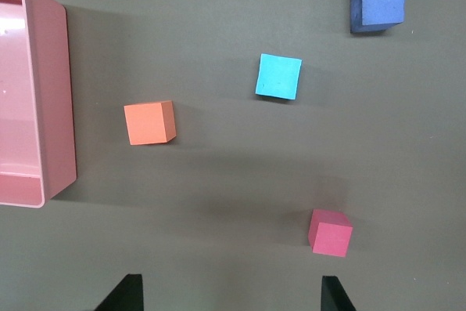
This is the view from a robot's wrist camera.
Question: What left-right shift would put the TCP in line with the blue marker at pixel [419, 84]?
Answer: I can't see the blue marker here.

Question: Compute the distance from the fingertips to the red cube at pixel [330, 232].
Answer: 38.2cm

